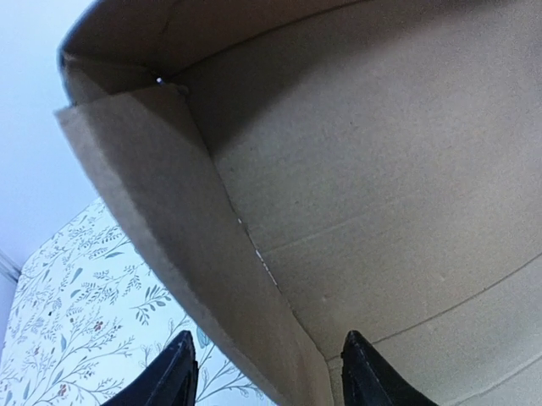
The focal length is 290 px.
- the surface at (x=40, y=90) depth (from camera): 0.382 m
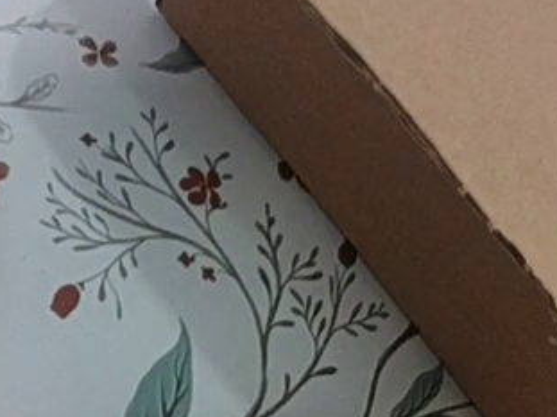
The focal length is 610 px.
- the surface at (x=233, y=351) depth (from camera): 0.140 m
